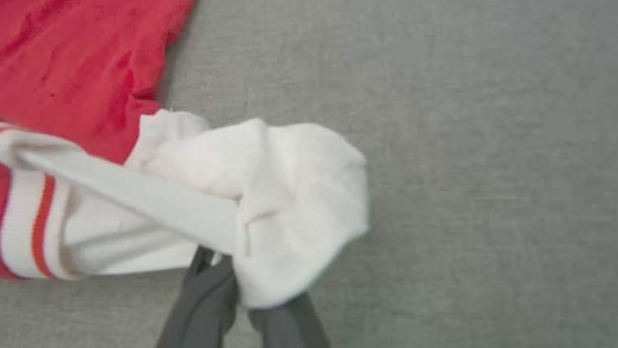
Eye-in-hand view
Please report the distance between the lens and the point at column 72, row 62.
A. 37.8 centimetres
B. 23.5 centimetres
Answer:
B
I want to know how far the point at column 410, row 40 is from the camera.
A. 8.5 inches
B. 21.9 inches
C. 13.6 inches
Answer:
A
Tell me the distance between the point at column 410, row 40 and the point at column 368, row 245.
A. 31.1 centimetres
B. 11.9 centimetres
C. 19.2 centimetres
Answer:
B
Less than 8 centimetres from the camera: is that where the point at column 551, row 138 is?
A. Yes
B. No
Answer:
B
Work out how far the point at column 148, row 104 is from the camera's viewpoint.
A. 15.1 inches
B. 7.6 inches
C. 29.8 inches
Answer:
B
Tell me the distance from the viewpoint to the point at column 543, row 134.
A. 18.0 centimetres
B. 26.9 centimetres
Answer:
A
